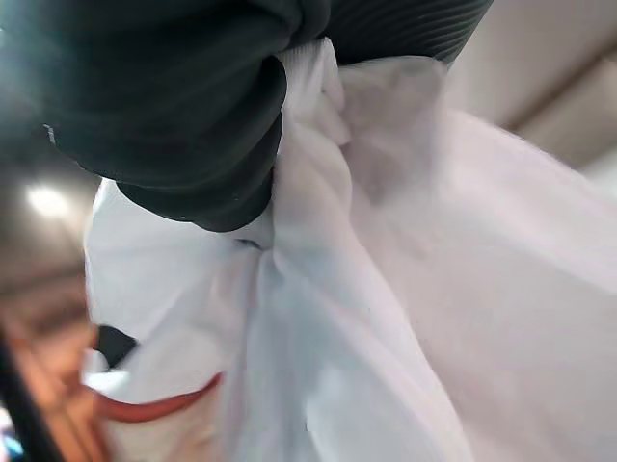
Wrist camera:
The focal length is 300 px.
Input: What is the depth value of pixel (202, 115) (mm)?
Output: around 49 mm
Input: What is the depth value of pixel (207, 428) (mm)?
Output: around 113 mm
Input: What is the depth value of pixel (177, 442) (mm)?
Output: around 119 mm
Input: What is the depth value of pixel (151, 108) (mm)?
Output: around 45 mm
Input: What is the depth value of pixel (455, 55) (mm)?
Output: around 107 mm
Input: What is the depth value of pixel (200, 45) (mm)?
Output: around 40 mm
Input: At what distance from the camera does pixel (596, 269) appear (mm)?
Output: around 103 mm
